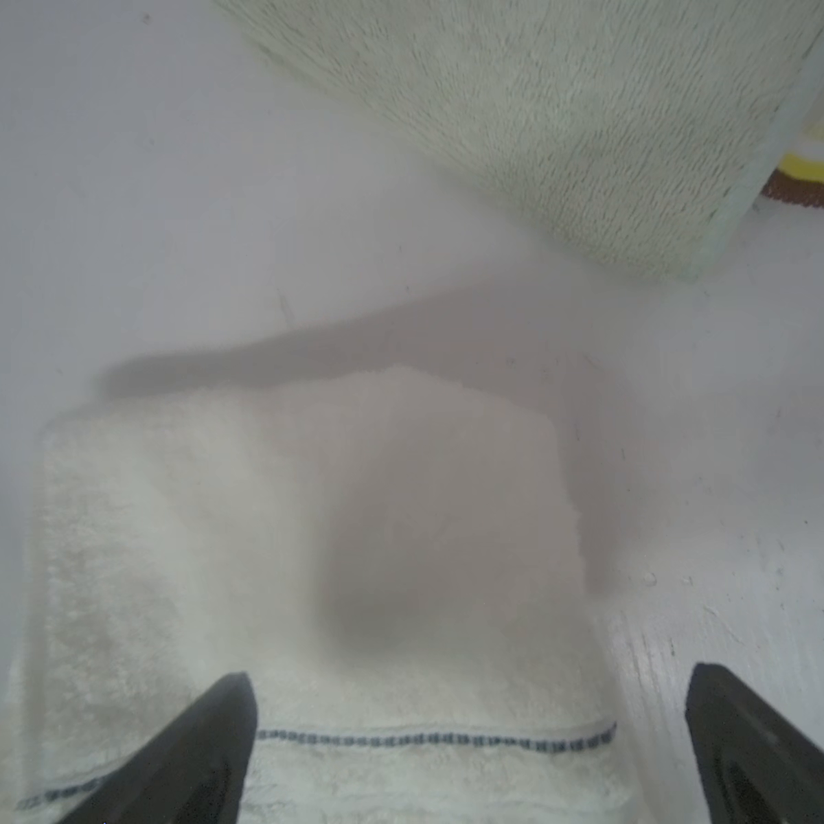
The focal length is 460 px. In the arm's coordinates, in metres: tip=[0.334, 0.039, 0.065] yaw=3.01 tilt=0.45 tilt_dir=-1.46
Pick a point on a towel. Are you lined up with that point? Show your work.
Towel: at (623, 115)
Spot straight below the gripper: (442, 585)
Offset right in the image: about 0.047 m
Offset up in the image: about 0.124 m
Image right, in the arm's axes = (cos(yaw), sin(yaw)) = (cos(3.01), sin(3.01)) = (-0.991, 0.131)
Image up, in the arm's axes = (-sin(yaw), cos(yaw)) = (-0.131, -0.991)
Move = offset right * image right + offset up * image up = 0.047 * (-0.991, 0.131) + 0.124 * (-0.131, -0.991) = (-0.063, -0.117) m
Target = tip + move = (0.334, 0.039) + (-0.063, -0.117) = (0.271, -0.078) m
Length of the move = sqrt((-0.063)^2 + (-0.117)^2) = 0.133 m
Lined up (within 0.02 m)? 0.133 >= 0.02, so no
